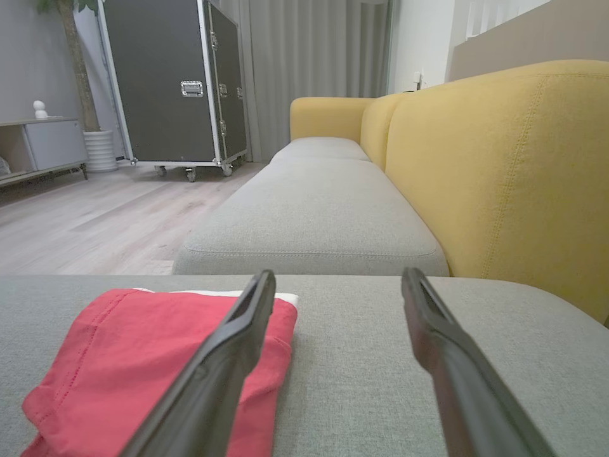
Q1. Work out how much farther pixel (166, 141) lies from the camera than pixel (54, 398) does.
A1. 239cm

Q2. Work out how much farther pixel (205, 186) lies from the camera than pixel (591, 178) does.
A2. 210cm

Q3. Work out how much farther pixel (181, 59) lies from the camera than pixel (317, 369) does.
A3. 212cm

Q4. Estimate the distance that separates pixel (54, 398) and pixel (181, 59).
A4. 263cm

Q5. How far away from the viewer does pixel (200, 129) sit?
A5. 254cm

